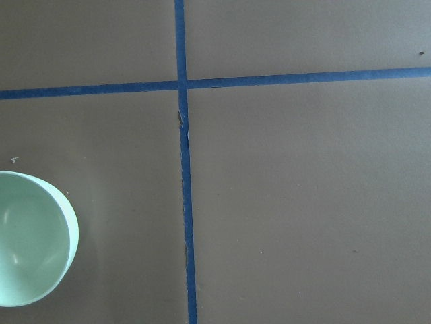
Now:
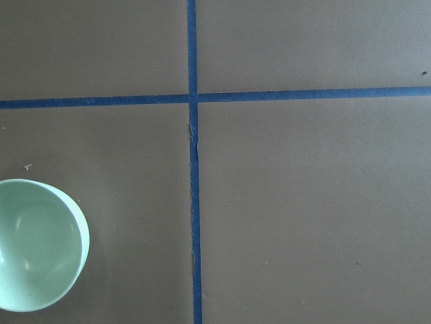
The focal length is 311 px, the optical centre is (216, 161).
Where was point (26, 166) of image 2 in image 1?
[13, 158]
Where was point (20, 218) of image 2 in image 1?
[8, 212]
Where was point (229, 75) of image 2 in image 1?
[219, 59]
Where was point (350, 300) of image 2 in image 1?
[347, 289]
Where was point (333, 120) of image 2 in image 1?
[328, 104]
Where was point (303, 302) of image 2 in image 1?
[299, 292]
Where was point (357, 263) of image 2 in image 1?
[354, 251]
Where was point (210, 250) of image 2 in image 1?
[203, 240]
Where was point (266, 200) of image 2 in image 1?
[259, 189]
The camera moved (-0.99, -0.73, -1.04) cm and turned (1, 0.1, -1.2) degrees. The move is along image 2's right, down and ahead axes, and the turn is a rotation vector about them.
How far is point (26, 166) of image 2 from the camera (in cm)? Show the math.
Match in image 1: (13, 158)
Lens distortion: small
Without the rotation = (13, 158) rotated by (-1, -0.1, 1.2) degrees = (12, 159)
Shift in x = 12 - 26 = -14 px
Pixels from centre = 12 - 216 = -204 px
Depth = (focal length × move right - pixels from centre × move ahead) / shift = (311 × (-0.99) - (-204) × (-1.04)) / (-14) = (-307.89 - 212.16) / (-14) = -520.05 / (-14) = 37.1 cm
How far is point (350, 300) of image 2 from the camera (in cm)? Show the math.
Match in image 1: (347, 289)
Lens distortion: small
Without the rotation = (347, 289) rotated by (-1, -0.1, 1.2) degrees = (345, 298)
Shift in x = 345 - 350 = -5 px, too small to triangulate
Depth ≈ 35.7 cm
